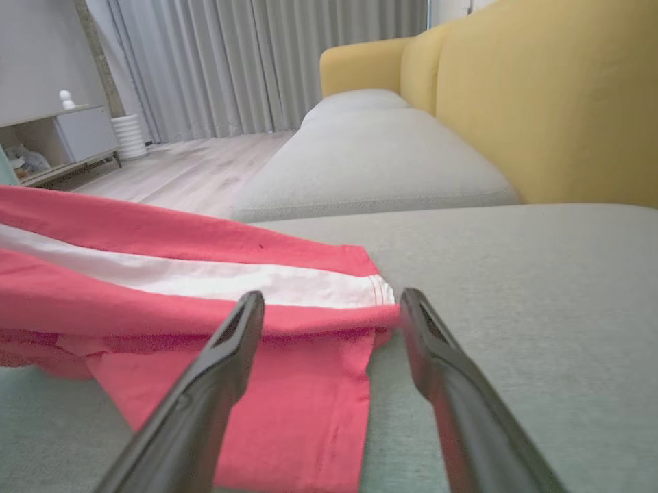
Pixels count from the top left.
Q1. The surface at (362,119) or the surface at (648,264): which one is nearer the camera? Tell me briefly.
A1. Pretty sure it's the surface at (648,264).

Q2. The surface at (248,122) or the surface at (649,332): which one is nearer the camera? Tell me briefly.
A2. Pretty sure it's the surface at (649,332).

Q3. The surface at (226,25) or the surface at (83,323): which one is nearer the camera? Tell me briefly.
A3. Pretty sure it's the surface at (83,323).

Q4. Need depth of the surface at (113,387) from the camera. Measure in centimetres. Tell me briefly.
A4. The depth is 18cm.

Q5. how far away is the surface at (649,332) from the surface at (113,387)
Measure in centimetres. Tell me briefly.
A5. Around 33cm, point to point.

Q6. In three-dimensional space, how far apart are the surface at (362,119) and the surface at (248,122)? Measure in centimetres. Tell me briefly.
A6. The distance is about 272cm.

